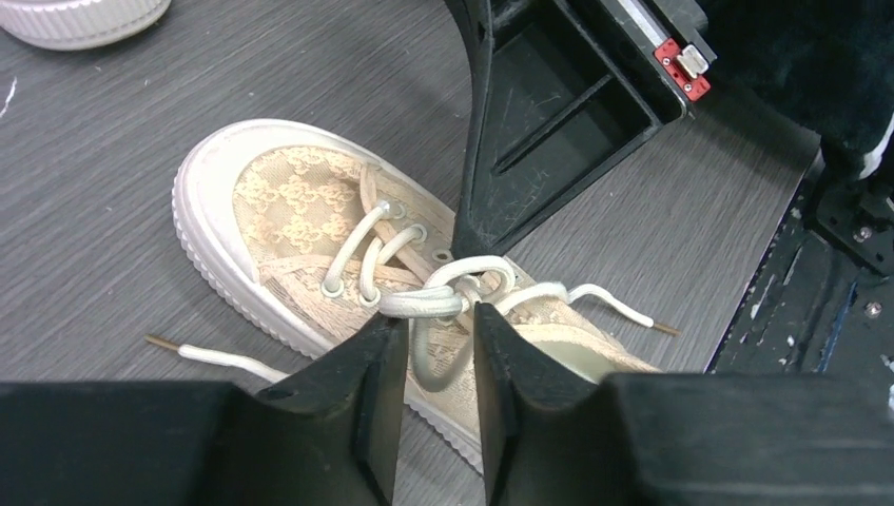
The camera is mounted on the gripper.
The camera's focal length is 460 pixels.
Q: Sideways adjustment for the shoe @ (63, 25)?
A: Left by 18.5 cm
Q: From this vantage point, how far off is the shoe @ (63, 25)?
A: 22.1 cm
